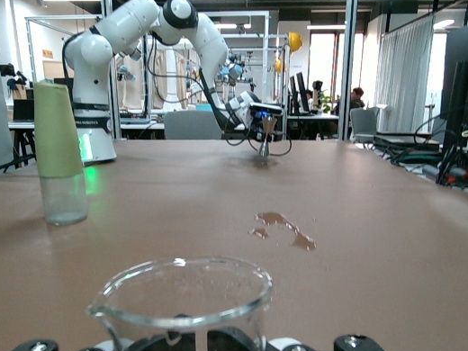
**How long is the bottle in actual size?**
approximately 23.5 cm

**If I'm looking through this camera, how far away is the bottle?**
approximately 56.7 cm

